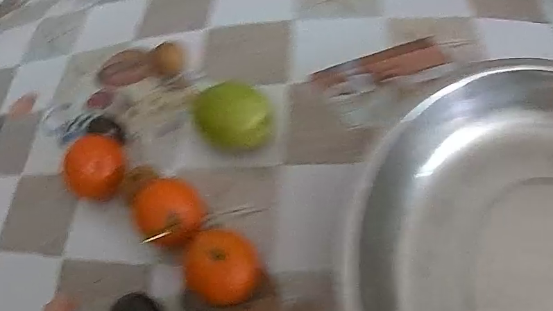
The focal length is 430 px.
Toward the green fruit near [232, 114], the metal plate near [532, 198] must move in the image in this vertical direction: up.
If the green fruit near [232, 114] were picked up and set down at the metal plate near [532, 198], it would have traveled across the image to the right.
